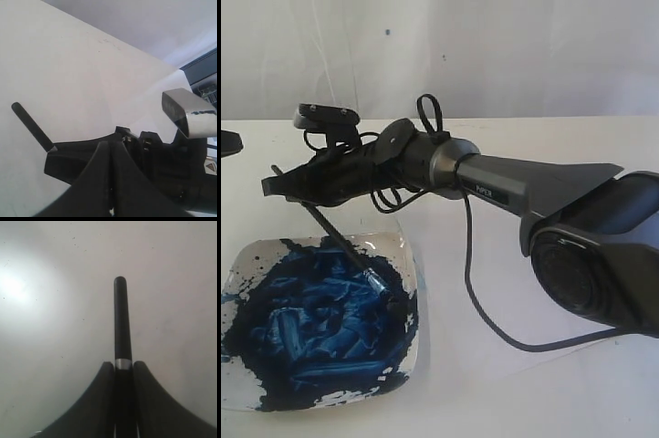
1. Which one is more in the foreground, the point at (149,272) or the point at (86,272)?
the point at (149,272)
2. Give me the difference in range between the point at (11,246) and the point at (137,394), the first being farther. Report lengths in mm.
~345 millimeters
3. What's the as-the-crow-flies distance from the point at (39,281) to the point at (86,272), in mm?
~84 millimeters
4. What's the distance to the point at (64,381) from the camera position, in mm?
~219 millimeters
5. Determine whether the point at (207,384) is positioned farther from the camera than the point at (39,281). Reply YES or NO.
NO
6. I'm wondering how far the point at (137,394) is from the point at (149,272). Report lengths in mm.
~162 millimeters
